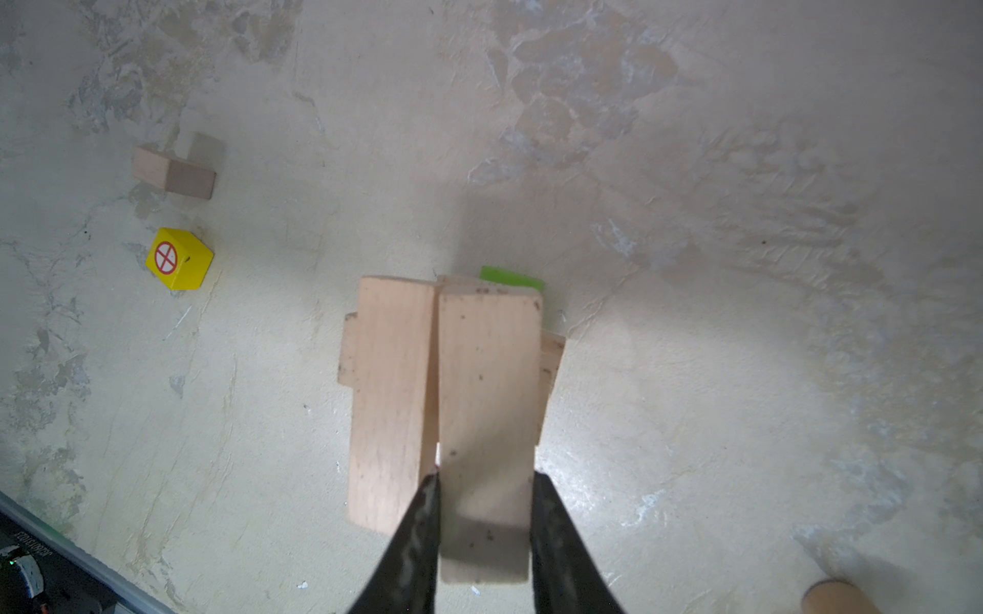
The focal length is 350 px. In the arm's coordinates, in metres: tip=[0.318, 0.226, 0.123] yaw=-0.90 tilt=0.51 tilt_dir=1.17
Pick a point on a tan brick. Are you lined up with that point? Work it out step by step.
Tan brick: pixel (487, 425)
Spot straight below the gripper: (482, 500)
Gap right in the picture ≈ 0.003 m
Gap up in the picture ≈ 0.022 m
Picture right, in the arm's axes = (cos(yaw), sin(yaw)) = (cos(-0.90), sin(-0.90)) = (0.622, -0.783)
Picture up, in the arm's axes = (-sin(yaw), cos(yaw)) = (0.783, 0.622)
Move = gap right × picture right + gap up × picture up = 0.003 × (0.622, -0.783) + 0.022 × (0.783, 0.622) = (0.019, 0.011) m
Goal = tip + move = (0.318, 0.226) + (0.019, 0.011) = (0.337, 0.237) m
Length of the move = √(0.019² + 0.011²) = 0.022 m
Lined up (within 0.02 m)? 0.022 ≥ 0.02, so no
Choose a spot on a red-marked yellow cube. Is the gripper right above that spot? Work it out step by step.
Red-marked yellow cube: pixel (179, 259)
Spot straight below the gripper: (482, 500)
Gap right in the picture ≈ -0.231 m
Gap up in the picture ≈ 0.075 m
Picture right, in the arm's axes = (cos(yaw), sin(yaw)) = (cos(-0.90), sin(-0.90)) = (0.622, -0.783)
Picture up, in the arm's axes = (-sin(yaw), cos(yaw)) = (0.783, 0.622)
Move = gap right × picture right + gap up × picture up = -0.231 × (0.622, -0.783) + 0.075 × (0.783, 0.622) = (-0.085, 0.228) m
Goal = tip + move = (0.318, 0.226) + (-0.085, 0.228) = (0.233, 0.454) m
Length of the move = √((-0.085)² + 0.228²) = 0.243 m
Lined up (within 0.02 m)? 0.243 ≥ 0.02, so no
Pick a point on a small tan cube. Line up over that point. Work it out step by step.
Small tan cube: pixel (175, 173)
Spot straight below the gripper: (482, 500)
Gap right in the picture ≈ -0.222 m
Gap up in the picture ≈ 0.125 m
Picture right, in the arm's axes = (cos(yaw), sin(yaw)) = (cos(-0.90), sin(-0.90)) = (0.622, -0.783)
Picture up, in the arm's axes = (-sin(yaw), cos(yaw)) = (0.783, 0.622)
Move = gap right × picture right + gap up × picture up = -0.222 × (0.622, -0.783) + 0.125 × (0.783, 0.622) = (-0.040, 0.252) m
Goal = tip + move = (0.318, 0.226) + (-0.040, 0.252) = (0.278, 0.478) m
Length of the move = √((-0.040)² + 0.252²) = 0.255 m
Already lined up (within 0.02 m)? 0.255 ≥ 0.02, so no
